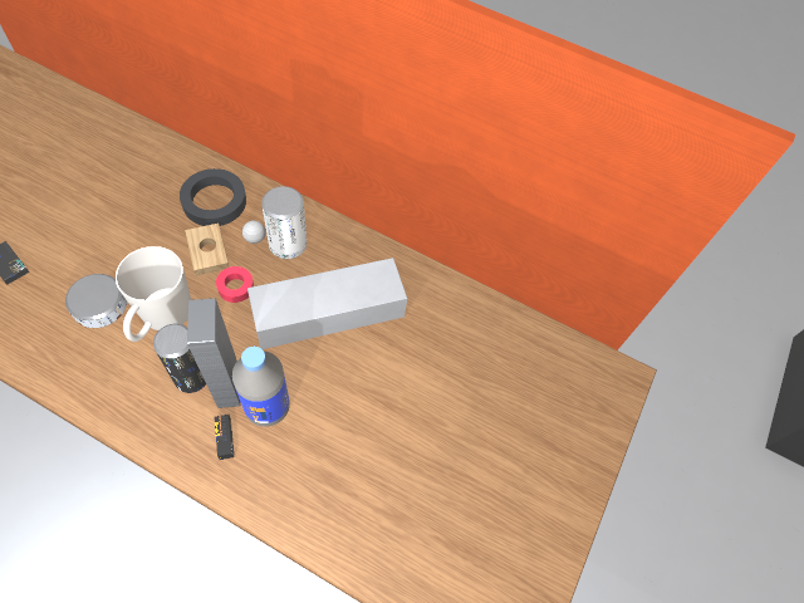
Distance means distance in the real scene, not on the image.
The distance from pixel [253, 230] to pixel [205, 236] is 8.5 cm.
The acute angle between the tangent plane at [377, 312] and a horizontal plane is 90 degrees.
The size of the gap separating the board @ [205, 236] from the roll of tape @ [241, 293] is 1.1 cm.
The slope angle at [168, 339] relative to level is 0 degrees.
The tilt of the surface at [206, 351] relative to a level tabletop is 90 degrees.
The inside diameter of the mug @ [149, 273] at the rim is 9.2 cm.
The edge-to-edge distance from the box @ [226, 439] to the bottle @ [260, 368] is 2.2 cm.
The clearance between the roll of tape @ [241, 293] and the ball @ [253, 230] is 5.3 cm.
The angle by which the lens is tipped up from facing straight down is 30 degrees.
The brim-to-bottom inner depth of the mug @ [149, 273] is 10.7 cm.
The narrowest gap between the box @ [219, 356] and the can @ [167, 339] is 1.3 cm.
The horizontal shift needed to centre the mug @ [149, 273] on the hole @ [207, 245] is 12.8 cm.
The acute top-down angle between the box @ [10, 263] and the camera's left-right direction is 47 degrees.
